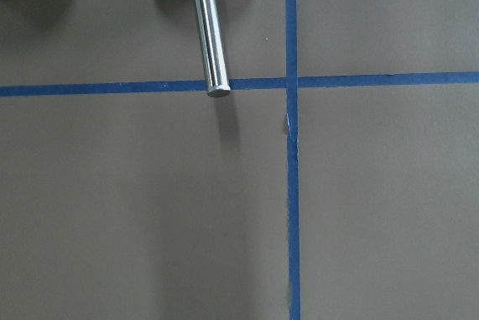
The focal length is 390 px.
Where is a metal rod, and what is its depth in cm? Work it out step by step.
Pixel: (216, 79)
Edges: (199, 39), (220, 36)
Span in pixels = √((220 - 199)² + (39 - 36)²) = 21 px
Actual span ≈ 1.7 cm
Depth = focal length · actual span / span in pixels = 390 · 1.7 / 21 = 31.6 cm
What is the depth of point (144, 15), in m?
0.366
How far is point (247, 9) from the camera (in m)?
0.359
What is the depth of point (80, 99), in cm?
36.8
